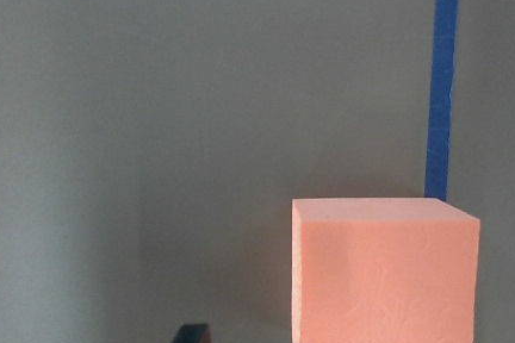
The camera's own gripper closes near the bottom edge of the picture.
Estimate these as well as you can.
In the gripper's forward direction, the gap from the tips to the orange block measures 2.5 cm.
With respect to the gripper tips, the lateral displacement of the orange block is 0.3 cm right.
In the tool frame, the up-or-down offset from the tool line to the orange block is 1.3 cm up.
